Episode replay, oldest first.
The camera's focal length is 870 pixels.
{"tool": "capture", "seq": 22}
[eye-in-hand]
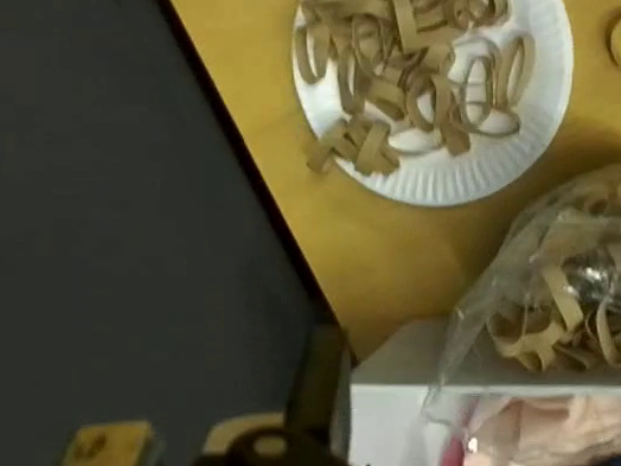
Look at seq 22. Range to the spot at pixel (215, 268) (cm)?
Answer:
74.1 cm or so.
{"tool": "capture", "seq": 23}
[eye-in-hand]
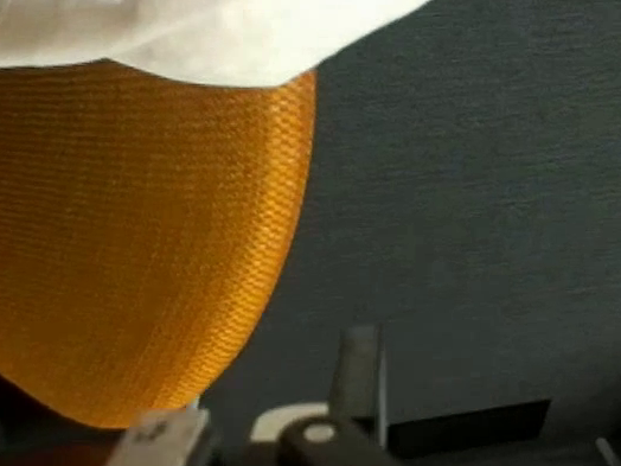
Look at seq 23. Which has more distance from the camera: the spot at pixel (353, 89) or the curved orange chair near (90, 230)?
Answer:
Looks like the spot at pixel (353, 89).
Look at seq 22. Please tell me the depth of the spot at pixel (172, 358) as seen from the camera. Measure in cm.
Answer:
Estimated at 66.8 cm.
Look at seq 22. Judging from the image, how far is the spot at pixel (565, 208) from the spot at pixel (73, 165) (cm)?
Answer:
Around 36.7 cm.
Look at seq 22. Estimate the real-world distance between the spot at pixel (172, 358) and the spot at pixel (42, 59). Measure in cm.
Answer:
About 24.3 cm.
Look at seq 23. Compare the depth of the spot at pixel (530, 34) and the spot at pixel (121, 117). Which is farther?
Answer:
The spot at pixel (530, 34), it's more distant.
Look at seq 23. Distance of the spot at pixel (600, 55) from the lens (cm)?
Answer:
About 107.7 cm from the camera.
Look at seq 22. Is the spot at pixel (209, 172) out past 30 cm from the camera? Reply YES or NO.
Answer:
YES
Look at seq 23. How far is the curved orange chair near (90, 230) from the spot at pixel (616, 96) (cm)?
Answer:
My estimate is 89.1 cm.
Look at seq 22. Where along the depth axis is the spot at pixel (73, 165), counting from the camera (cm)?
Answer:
Around 67.3 cm.
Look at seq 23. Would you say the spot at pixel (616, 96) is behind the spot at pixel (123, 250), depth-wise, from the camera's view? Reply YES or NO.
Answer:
YES
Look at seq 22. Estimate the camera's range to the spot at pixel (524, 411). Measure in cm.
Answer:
Approximately 59.0 cm.
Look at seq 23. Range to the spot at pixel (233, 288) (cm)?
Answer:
The camera is 39.0 cm from the spot at pixel (233, 288).
